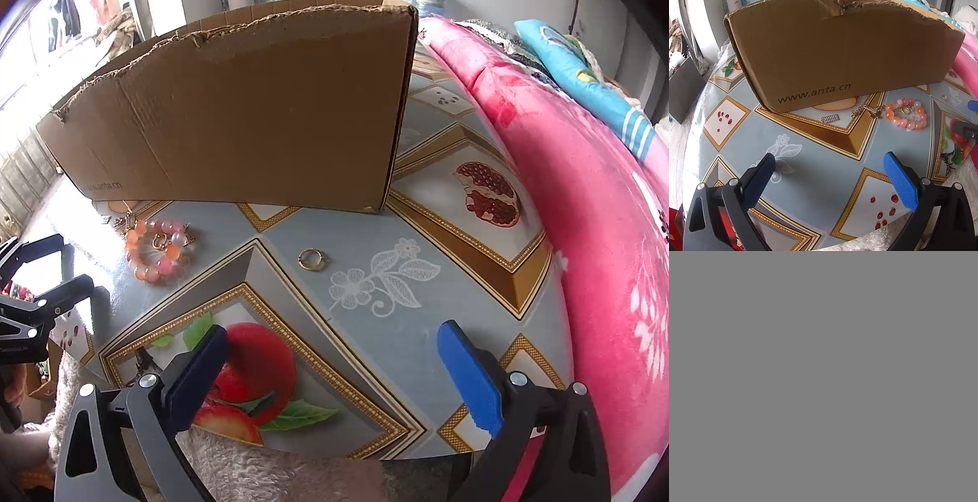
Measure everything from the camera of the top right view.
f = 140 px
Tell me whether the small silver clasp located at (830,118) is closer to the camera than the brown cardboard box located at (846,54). no
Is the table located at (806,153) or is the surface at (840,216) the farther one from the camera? the table located at (806,153)
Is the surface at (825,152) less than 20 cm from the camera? yes
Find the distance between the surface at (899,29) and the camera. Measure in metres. approx. 0.081 m
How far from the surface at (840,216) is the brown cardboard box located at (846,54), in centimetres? approx. 13.5 cm
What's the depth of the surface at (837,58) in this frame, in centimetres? approx. 10.3 cm
